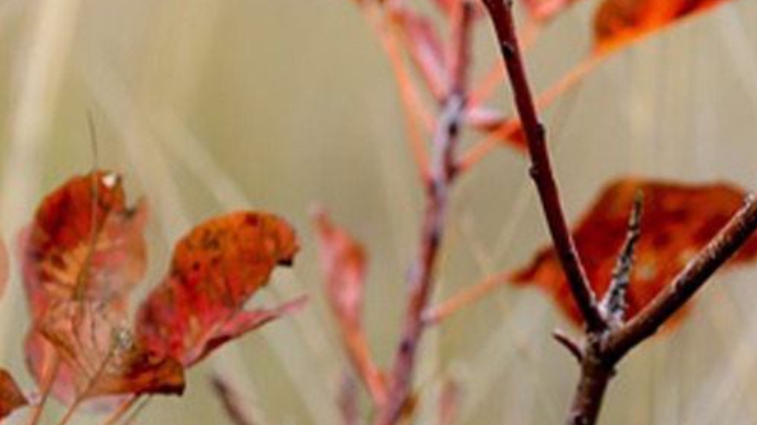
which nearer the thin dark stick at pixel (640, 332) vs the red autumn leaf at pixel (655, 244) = the thin dark stick
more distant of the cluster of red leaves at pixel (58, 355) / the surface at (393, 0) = the surface at (393, 0)
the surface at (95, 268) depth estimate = 0.747 meters
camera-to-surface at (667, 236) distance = 0.819 meters
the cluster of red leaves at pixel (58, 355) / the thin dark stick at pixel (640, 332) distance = 0.126 meters
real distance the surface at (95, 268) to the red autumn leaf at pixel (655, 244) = 0.143 meters
